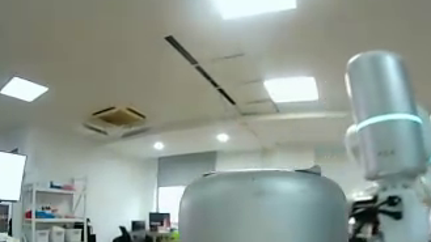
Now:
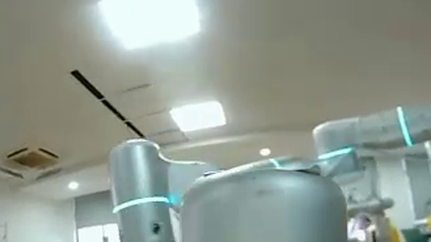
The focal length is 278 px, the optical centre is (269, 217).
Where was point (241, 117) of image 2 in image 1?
[335, 94]
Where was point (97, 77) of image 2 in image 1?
[191, 44]
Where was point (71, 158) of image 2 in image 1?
[158, 120]
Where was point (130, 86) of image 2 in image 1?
[225, 55]
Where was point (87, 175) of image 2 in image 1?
[173, 137]
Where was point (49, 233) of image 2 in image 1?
[130, 189]
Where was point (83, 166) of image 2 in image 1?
[170, 128]
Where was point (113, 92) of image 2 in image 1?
[207, 59]
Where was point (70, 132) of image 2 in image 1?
[160, 95]
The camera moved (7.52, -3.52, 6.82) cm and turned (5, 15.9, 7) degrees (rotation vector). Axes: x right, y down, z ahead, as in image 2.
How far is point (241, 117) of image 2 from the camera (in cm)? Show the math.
In image 1: (335, 94)
Lens distortion: too large to triangulate
Estimated depth: about 343.4 cm
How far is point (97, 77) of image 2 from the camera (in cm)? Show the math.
In image 1: (191, 44)
Lens distortion: too large to triangulate
Estimated depth: about 192.0 cm
